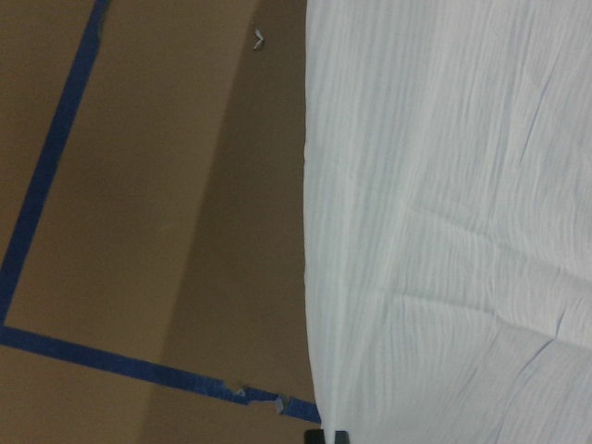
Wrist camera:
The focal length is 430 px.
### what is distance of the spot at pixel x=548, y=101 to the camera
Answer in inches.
Approximately 10.4 inches.

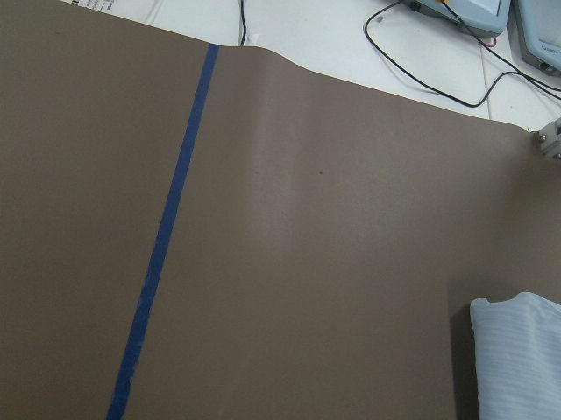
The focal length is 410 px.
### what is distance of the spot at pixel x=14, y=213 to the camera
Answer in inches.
Approximately 11.4 inches.

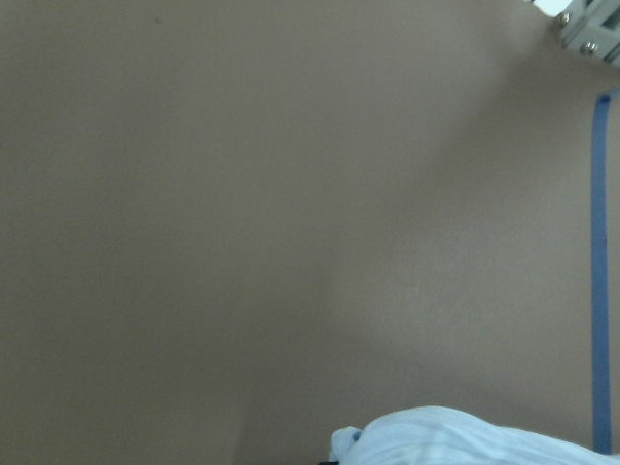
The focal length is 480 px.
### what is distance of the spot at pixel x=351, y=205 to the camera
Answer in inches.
Approximately 9.9 inches.

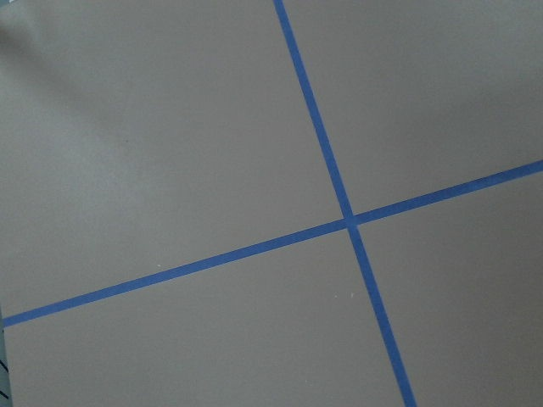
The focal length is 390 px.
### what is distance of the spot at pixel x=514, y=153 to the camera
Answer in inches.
Approximately 14.4 inches.

